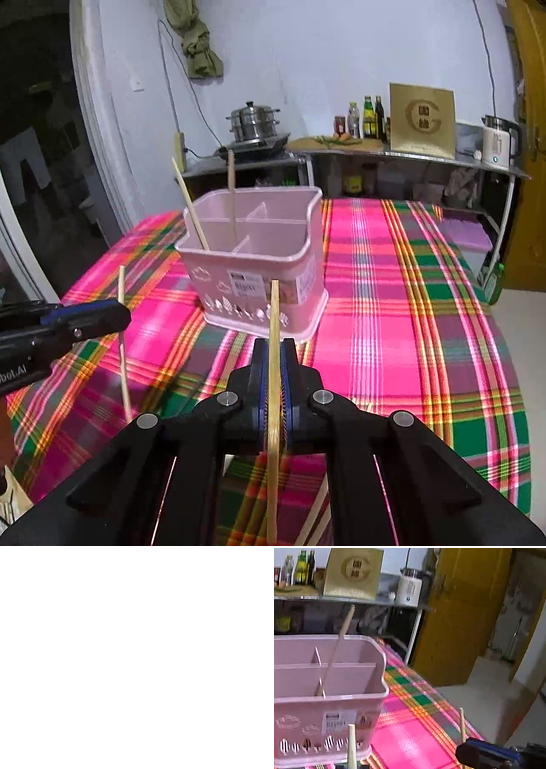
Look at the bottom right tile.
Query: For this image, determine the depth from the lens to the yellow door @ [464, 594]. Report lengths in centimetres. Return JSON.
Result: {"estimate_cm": 167.9}
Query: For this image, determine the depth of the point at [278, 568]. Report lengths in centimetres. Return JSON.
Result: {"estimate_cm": 119.3}
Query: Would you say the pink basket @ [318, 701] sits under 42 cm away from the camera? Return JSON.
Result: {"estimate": true}
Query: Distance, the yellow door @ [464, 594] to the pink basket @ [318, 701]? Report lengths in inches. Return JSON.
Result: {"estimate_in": 65.9}
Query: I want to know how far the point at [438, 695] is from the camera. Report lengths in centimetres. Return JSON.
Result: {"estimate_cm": 48.4}
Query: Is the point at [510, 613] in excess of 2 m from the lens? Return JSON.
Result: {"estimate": true}
